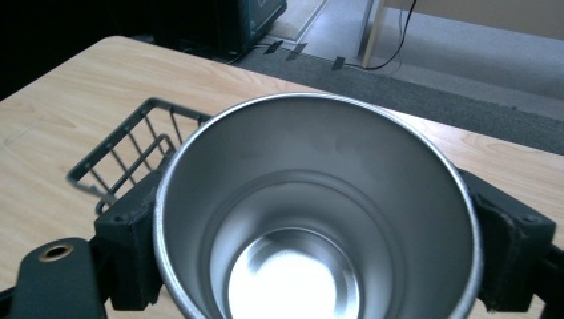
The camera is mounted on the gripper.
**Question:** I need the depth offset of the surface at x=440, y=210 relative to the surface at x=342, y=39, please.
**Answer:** My estimate is -172.2 cm.

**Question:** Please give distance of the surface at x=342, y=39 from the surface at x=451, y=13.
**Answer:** 63.4 cm or so.

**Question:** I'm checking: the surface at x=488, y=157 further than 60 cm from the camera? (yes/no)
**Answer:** No

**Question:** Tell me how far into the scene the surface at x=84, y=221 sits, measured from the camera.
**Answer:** Roughly 27.9 cm from the viewpoint.

